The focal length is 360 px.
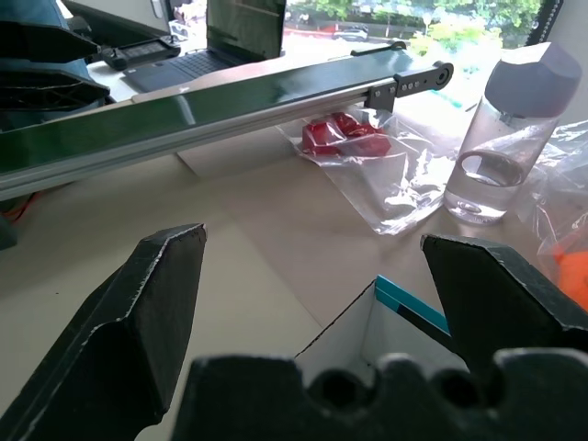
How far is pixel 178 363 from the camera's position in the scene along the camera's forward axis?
0.075 metres

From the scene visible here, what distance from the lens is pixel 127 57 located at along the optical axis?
86.6cm

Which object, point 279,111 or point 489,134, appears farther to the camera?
point 279,111

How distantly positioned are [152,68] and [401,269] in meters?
0.796

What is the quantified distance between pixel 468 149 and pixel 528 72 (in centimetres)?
8.0

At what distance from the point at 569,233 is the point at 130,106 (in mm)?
435

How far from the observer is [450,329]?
88mm

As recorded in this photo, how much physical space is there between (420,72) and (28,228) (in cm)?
48.4

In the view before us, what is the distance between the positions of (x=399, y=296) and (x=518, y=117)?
0.640ft

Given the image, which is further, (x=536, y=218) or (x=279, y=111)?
(x=279, y=111)

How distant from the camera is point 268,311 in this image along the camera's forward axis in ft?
0.924

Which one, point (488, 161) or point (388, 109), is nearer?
point (488, 161)

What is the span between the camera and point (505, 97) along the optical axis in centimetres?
27.9

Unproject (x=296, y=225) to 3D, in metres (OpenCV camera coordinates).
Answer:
(0.005, 0.007, 0.357)

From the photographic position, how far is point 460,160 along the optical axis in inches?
13.41

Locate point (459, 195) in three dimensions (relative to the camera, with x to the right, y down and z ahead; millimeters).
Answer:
(164, -22, 352)

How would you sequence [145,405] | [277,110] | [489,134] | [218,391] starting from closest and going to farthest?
[218,391] < [145,405] < [489,134] < [277,110]

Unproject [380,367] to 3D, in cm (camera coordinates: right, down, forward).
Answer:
(1.3, 2.1, 5.1)

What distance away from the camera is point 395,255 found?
12.64 inches

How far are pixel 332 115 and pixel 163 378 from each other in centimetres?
40.8

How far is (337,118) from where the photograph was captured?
1.423ft

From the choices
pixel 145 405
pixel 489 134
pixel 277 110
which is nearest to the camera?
pixel 145 405

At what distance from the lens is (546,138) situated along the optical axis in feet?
0.946
